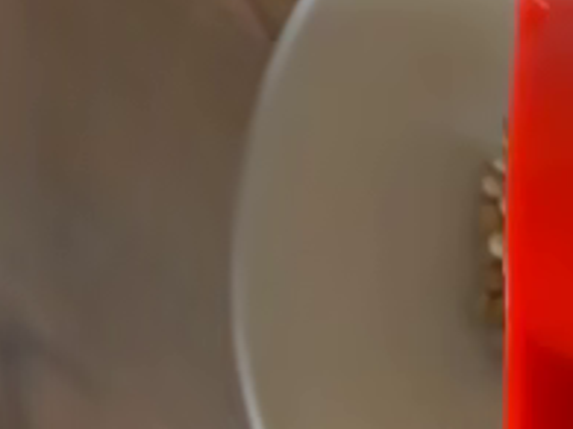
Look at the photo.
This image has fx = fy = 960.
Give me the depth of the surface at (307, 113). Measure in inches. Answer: 8.3 in
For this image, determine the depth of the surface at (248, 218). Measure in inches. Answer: 8.5 in
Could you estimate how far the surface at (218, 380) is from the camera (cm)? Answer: 38.6 cm
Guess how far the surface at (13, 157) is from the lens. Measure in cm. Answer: 50.5 cm
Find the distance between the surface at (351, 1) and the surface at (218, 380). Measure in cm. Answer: 21.9 cm
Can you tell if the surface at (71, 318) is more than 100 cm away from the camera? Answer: no
